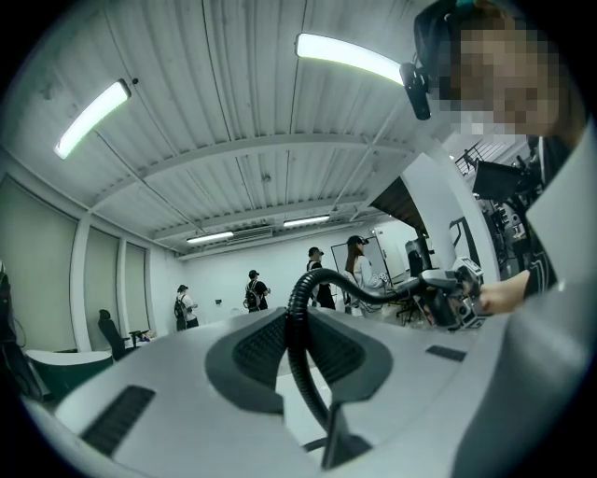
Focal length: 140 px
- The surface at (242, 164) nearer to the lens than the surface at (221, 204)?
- Yep.
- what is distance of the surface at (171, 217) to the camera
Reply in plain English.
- The surface at (171, 217) sits 7.7 feet from the camera.
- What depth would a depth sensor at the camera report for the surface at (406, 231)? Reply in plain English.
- Relative to the camera, the surface at (406, 231) sits at a depth of 15.8 feet.
